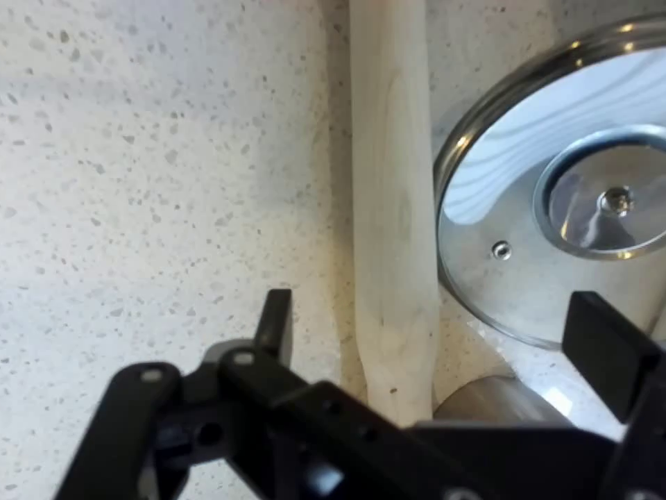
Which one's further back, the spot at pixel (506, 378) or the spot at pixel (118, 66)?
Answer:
the spot at pixel (506, 378)
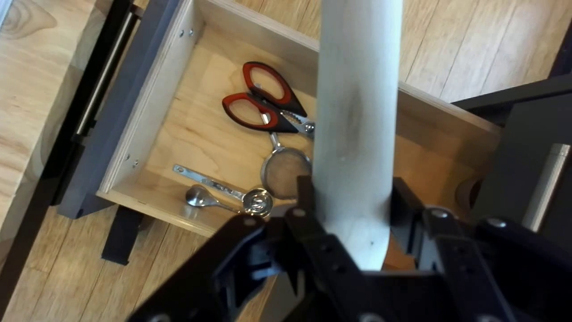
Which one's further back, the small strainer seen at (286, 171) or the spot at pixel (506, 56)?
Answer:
the spot at pixel (506, 56)
